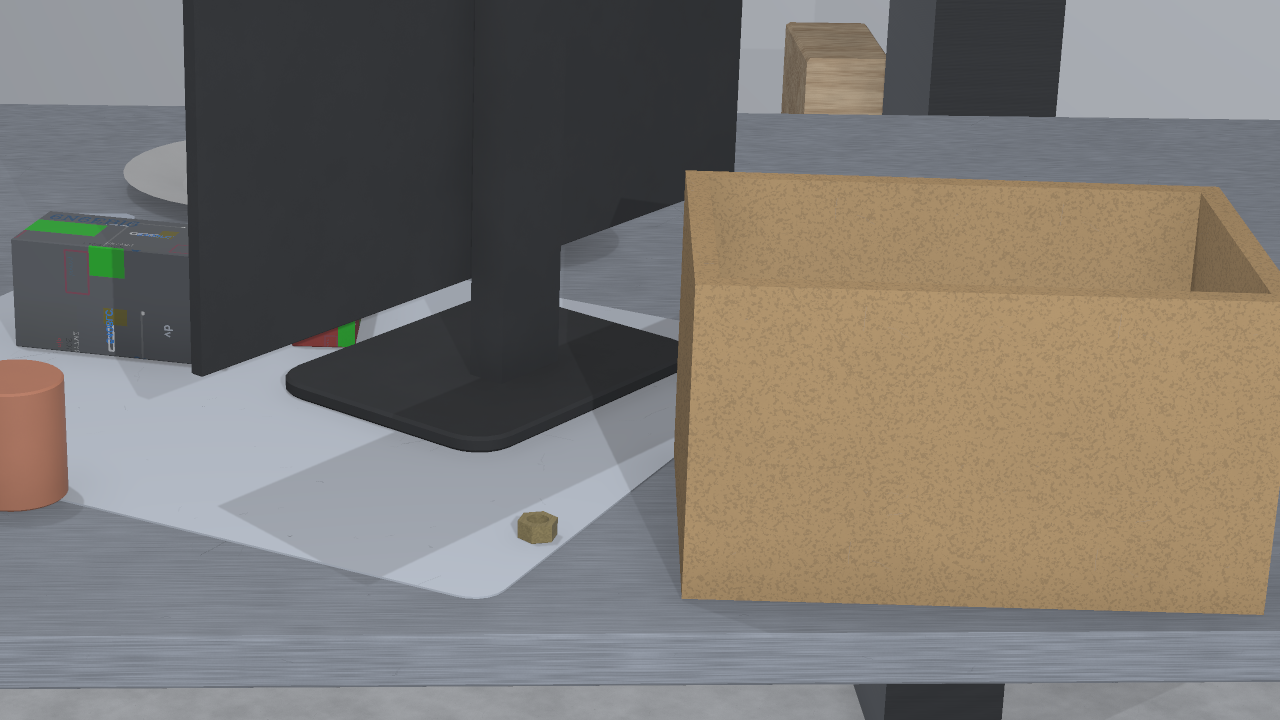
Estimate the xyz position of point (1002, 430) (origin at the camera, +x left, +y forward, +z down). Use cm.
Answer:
(-18.2, 137.3, 3.5)

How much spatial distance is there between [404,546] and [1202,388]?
0.423 metres

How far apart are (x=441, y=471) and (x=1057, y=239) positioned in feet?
1.217

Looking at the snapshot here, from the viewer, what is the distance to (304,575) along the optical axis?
1.417 metres

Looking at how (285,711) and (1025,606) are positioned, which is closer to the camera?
(1025,606)

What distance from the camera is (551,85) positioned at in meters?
1.628

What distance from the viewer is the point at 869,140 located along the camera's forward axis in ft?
7.368

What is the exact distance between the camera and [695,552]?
4.577 ft

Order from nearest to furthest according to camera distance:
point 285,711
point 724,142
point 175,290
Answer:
point 175,290 → point 724,142 → point 285,711

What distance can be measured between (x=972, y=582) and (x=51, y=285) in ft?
2.076

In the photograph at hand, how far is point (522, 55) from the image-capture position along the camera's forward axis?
5.245 ft

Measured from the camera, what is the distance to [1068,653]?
1388 millimetres

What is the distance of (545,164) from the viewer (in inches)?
64.63

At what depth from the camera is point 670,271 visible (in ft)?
6.258

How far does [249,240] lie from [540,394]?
235mm

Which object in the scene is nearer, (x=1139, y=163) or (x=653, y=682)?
(x=653, y=682)

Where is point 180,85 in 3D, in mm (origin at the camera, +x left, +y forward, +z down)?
(837, 4987, -500)
